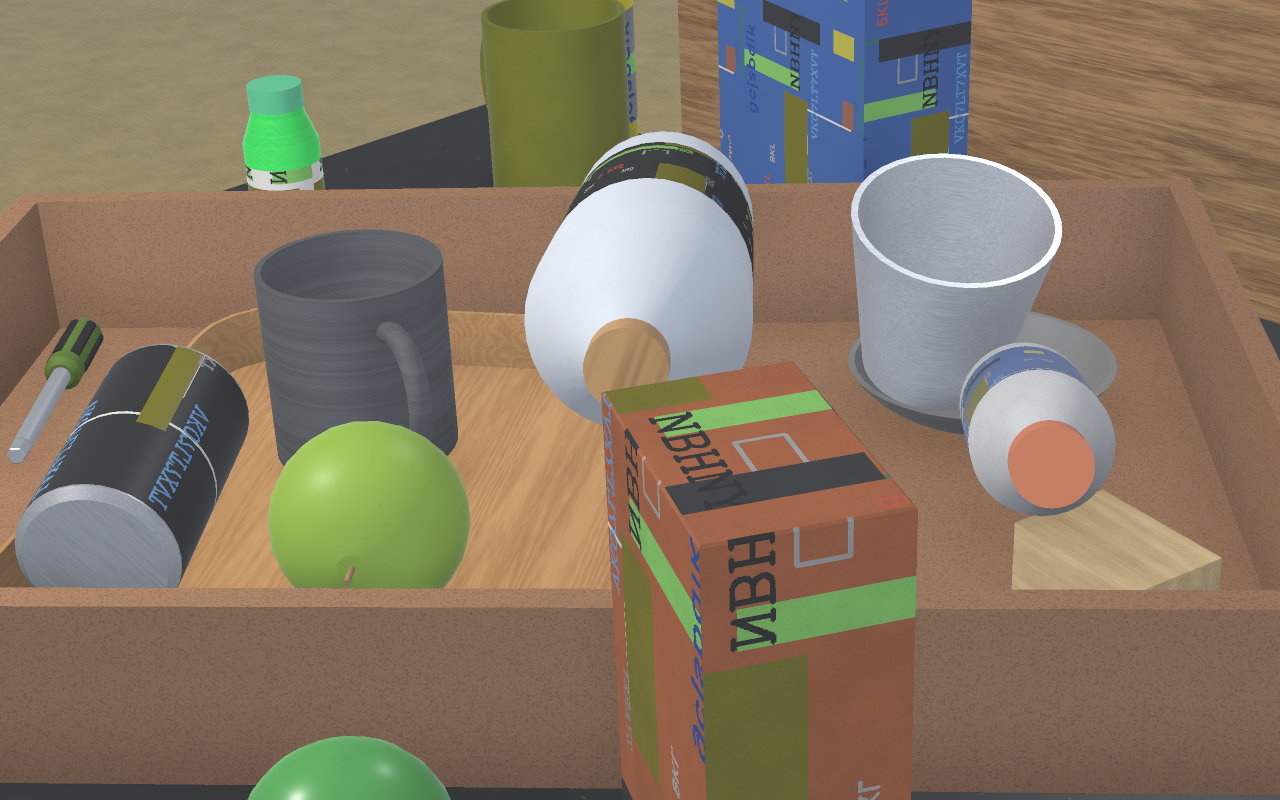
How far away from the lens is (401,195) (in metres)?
1.043

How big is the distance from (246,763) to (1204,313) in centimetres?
47.4

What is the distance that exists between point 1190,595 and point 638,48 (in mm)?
3024

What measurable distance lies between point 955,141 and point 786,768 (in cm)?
57.6

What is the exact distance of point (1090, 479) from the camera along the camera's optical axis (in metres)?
0.727

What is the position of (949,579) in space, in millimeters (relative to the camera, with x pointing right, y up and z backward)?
(125, -73, -828)

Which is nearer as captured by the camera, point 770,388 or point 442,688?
point 770,388

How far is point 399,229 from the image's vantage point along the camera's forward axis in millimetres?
1049

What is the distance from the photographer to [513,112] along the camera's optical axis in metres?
1.185

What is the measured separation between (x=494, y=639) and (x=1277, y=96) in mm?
708

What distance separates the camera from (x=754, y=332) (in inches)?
41.30

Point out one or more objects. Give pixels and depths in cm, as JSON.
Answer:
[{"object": "can", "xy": [136, 475], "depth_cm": 79.7}, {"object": "mug", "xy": [553, 88], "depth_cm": 117.1}]

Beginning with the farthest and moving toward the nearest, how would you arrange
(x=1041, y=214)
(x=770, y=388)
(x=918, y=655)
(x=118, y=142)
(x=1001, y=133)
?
(x=118, y=142) > (x=1001, y=133) > (x=1041, y=214) > (x=918, y=655) > (x=770, y=388)

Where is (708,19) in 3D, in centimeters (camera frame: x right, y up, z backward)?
(5.1, 28.2, -151.4)

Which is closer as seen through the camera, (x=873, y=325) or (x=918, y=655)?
(x=918, y=655)

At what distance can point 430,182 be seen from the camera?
1.275 meters

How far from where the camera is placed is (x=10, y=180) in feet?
10.266

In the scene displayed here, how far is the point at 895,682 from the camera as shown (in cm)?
56.4
